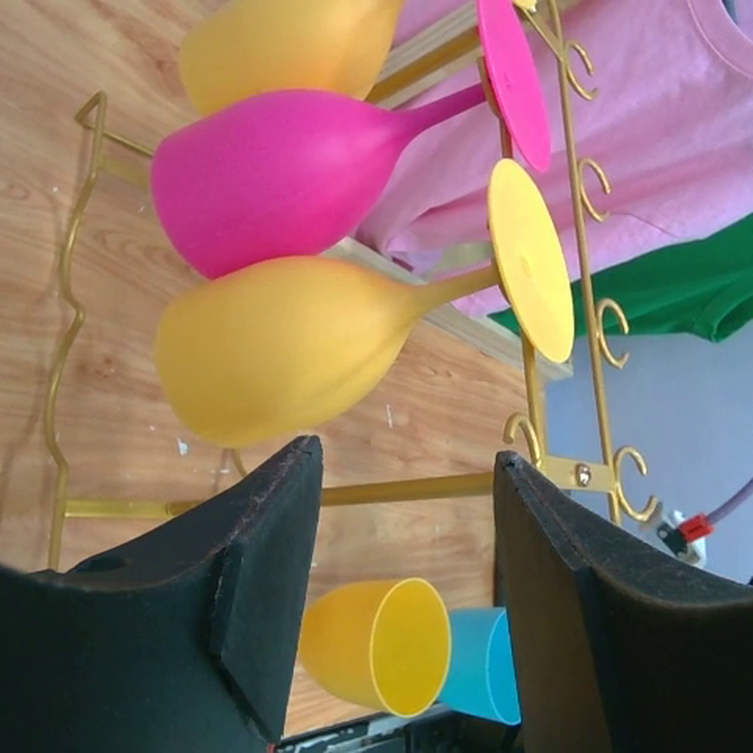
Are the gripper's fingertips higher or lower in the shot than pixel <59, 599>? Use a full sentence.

In the shot, the gripper's fingertips appear higher than pixel <59, 599>.

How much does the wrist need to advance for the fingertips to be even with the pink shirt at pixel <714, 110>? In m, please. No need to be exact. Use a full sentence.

To be level with the pink shirt at pixel <714, 110>, the gripper must still advance 0.35m.

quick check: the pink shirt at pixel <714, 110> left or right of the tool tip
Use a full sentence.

With respect to the fingers, the pink shirt at pixel <714, 110> is located on the right.

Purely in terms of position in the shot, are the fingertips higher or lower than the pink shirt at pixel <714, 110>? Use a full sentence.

In the shot, the fingertips appear lower than the pink shirt at pixel <714, 110>.

